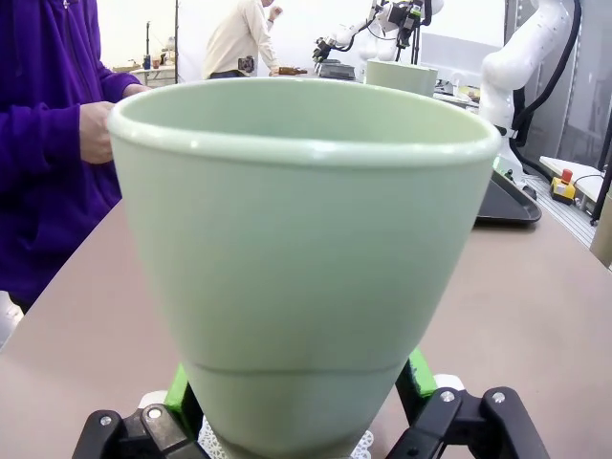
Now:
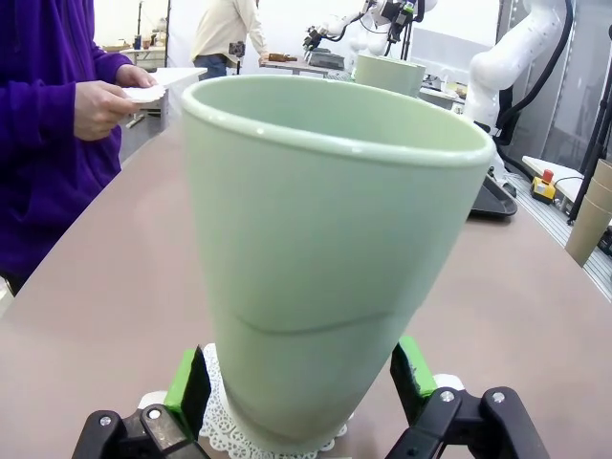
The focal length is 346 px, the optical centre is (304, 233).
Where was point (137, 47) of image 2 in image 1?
[147, 67]
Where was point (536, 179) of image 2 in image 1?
[556, 179]
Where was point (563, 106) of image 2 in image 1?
[575, 102]
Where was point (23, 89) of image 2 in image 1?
[25, 113]
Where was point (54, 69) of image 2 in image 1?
[58, 91]
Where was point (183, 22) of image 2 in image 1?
[191, 40]
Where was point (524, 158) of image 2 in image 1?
[541, 158]
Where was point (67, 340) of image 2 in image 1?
[68, 377]
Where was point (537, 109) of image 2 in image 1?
[550, 107]
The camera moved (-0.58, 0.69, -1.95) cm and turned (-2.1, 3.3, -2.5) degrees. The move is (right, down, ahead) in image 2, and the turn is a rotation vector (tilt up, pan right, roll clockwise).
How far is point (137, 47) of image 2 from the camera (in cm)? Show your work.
In image 1: (147, 67)
Lens distortion: too large to triangulate
Depth ≈ 303.2 cm
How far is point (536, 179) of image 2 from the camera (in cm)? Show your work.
In image 1: (556, 179)
Lens distortion: too large to triangulate
Depth ≈ 95.6 cm
